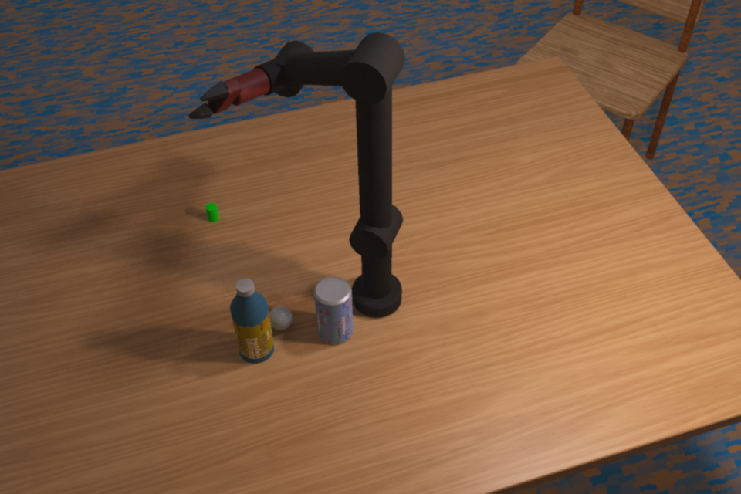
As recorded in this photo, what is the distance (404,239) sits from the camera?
173.1 cm

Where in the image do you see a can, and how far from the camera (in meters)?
(333, 309), 1.476 meters

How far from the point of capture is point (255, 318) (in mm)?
1437

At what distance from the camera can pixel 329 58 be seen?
1.33m

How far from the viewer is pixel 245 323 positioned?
144.2cm

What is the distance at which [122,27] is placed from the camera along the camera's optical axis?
3.72 m

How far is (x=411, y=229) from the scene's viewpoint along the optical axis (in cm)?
175.0

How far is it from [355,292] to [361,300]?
2.4 cm

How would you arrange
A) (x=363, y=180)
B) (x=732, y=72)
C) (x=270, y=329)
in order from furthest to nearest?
(x=732, y=72)
(x=270, y=329)
(x=363, y=180)

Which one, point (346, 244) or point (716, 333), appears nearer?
point (716, 333)

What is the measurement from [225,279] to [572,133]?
0.87m

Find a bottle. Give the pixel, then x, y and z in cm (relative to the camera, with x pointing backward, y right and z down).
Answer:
(252, 323), at (-144.3, -20.2, 13.1)

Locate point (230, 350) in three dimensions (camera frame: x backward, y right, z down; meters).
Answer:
(-1.548, -0.256, 0.190)

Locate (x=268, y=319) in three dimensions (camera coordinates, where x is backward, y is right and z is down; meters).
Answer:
(-1.473, -0.178, 0.126)

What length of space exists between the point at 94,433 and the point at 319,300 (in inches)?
17.39

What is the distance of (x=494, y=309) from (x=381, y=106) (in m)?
0.53

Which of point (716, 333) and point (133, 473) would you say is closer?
point (133, 473)

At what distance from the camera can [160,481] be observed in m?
1.37

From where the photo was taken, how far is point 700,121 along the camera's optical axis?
3.24 meters
